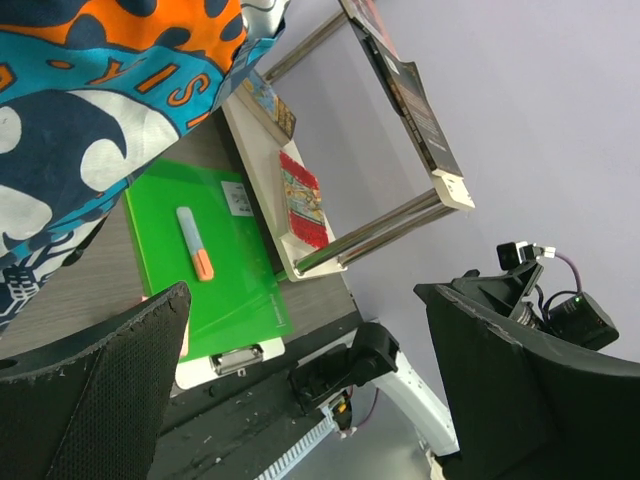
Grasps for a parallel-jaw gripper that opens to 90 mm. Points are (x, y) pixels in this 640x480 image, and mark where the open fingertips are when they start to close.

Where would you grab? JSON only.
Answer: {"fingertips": [[173, 233], [202, 236]]}

